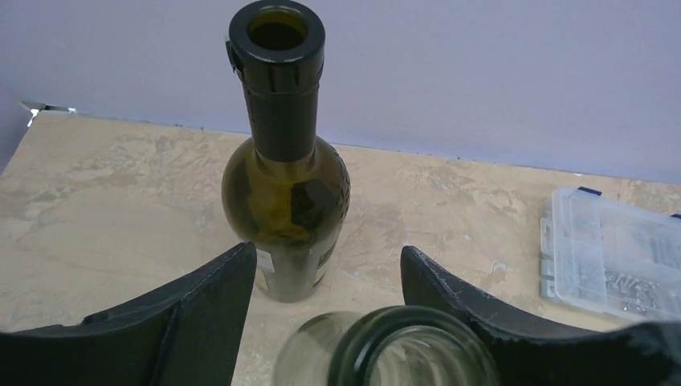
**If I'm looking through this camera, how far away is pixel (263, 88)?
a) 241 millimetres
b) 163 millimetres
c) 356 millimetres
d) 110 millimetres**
d) 110 millimetres

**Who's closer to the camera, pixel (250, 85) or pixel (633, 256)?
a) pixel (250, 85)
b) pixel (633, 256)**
a) pixel (250, 85)

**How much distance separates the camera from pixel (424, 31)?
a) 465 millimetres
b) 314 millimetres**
b) 314 millimetres

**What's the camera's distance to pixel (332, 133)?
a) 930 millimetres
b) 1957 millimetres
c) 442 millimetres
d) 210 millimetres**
c) 442 millimetres

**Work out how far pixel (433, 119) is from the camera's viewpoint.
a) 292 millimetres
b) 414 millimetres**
b) 414 millimetres

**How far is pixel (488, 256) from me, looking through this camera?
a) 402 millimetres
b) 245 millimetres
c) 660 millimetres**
a) 402 millimetres

